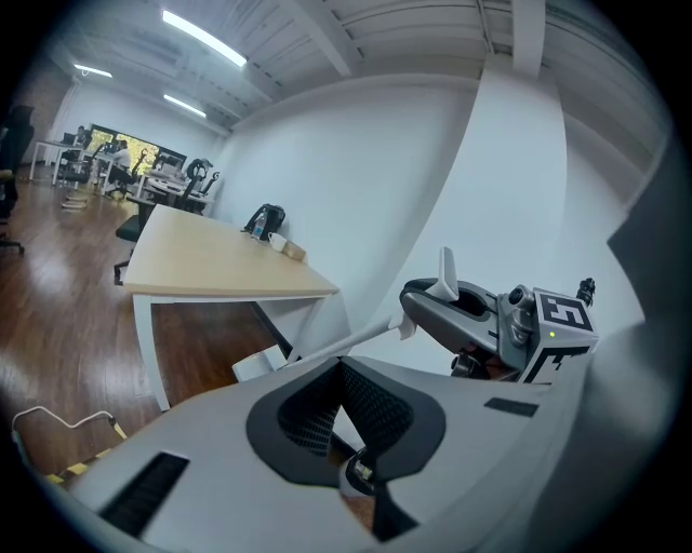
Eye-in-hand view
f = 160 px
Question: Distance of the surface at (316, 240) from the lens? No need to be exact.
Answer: 1226 mm

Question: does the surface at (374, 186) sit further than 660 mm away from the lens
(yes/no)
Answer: yes

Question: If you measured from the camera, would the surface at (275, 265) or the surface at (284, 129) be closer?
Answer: the surface at (275, 265)

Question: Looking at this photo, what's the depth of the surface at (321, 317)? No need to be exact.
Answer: 1129 mm

